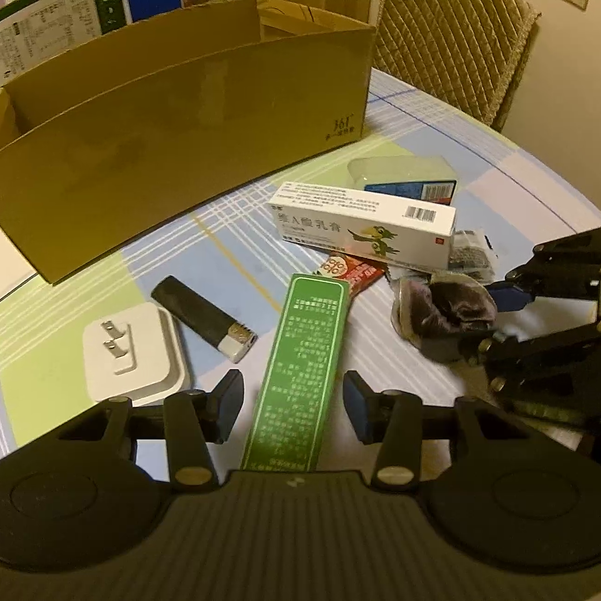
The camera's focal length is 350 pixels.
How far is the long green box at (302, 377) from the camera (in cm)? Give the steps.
Real span ≈ 3.0 cm
Opposite edges: (266, 368), (335, 385)
Apparent span = √((335 − 266)² + (385 − 368)²) = 71 px
Depth = focal length × real span ÷ apparent span = 350 × 3.0 ÷ 71 = 14.8 cm
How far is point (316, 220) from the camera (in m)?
0.227
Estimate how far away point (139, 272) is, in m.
0.250
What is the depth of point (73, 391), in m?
0.196
